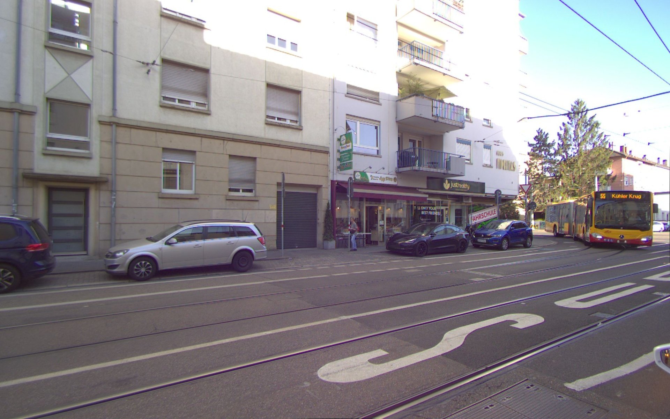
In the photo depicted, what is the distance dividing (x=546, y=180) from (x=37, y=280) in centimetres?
7657

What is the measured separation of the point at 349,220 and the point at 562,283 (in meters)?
9.00

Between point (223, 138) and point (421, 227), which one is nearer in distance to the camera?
point (223, 138)

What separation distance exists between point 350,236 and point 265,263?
536 cm

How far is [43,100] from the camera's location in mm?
10971

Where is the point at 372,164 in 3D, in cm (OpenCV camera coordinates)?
(191, -244, 1857)

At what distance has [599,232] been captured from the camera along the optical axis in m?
18.1

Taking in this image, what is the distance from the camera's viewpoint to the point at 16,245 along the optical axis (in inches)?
300

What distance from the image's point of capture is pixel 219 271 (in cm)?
1026

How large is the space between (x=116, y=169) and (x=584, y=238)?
24178 millimetres

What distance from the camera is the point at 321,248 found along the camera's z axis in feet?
50.8

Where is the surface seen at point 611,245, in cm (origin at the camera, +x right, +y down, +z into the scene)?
(1438, 168, 1806)

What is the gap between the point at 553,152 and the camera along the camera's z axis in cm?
5734

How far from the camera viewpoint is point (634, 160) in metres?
62.5

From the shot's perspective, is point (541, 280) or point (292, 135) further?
point (292, 135)

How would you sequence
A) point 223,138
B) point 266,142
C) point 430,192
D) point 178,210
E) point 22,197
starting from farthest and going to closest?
1. point 430,192
2. point 266,142
3. point 223,138
4. point 178,210
5. point 22,197

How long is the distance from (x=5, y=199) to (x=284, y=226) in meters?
9.48

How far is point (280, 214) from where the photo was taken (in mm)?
13589

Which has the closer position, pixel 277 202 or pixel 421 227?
pixel 277 202

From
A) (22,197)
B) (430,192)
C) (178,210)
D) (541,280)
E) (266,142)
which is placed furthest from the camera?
(430,192)

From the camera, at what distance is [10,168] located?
1044 cm

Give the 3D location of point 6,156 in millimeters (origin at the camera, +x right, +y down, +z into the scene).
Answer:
(-10021, -1622, 10408)

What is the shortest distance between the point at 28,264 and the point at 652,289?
534 inches
